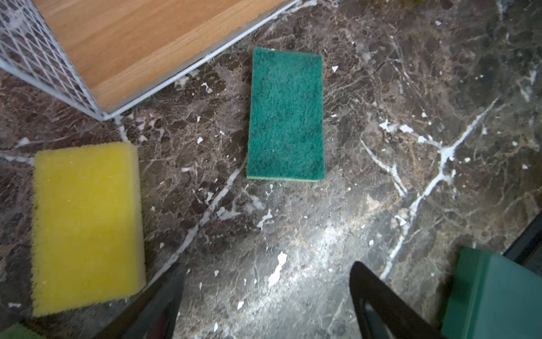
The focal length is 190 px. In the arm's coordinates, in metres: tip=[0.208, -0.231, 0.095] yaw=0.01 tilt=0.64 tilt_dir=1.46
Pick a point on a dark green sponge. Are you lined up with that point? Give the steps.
Dark green sponge: at (286, 106)
Spot straight below the gripper: (254, 238)
Offset right in the image ~ 0.028 m
Offset up in the image ~ 0.114 m
Image right, in the arm's axes = (cos(yaw), sin(yaw)) = (cos(0.01), sin(0.01)) = (1.000, 0.010)
Image up, in the arm's axes = (-sin(yaw), cos(yaw)) = (-0.010, 1.000)
Move = offset right * image right + offset up * image up = 0.028 * (1.000, 0.010) + 0.114 * (-0.010, 1.000) = (0.027, 0.114) m
Goal = tip + move = (0.208, -0.231) + (0.027, 0.114) = (0.235, -0.117) m
Length of the move = sqrt(0.027**2 + 0.114**2) = 0.117 m
Lined up (within 0.02 m)? 0.117 >= 0.02, so no
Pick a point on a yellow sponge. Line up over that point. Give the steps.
Yellow sponge: at (87, 232)
Spot straight below the gripper: (254, 238)
Offset right in the image ~ -0.131 m
Offset up in the image ~ 0.010 m
Image right, in the arm's axes = (cos(yaw), sin(yaw)) = (cos(0.01), sin(0.01)) = (1.000, 0.010)
Image up, in the arm's axes = (-sin(yaw), cos(yaw)) = (-0.010, 1.000)
Move = offset right * image right + offset up * image up = -0.131 * (1.000, 0.010) + 0.010 * (-0.010, 1.000) = (-0.131, 0.009) m
Goal = tip + move = (0.208, -0.231) + (-0.131, 0.009) = (0.077, -0.222) m
Length of the move = sqrt((-0.131)**2 + 0.009**2) = 0.131 m
Lined up before the move (within 0.02 m)? 0.131 >= 0.02, so no
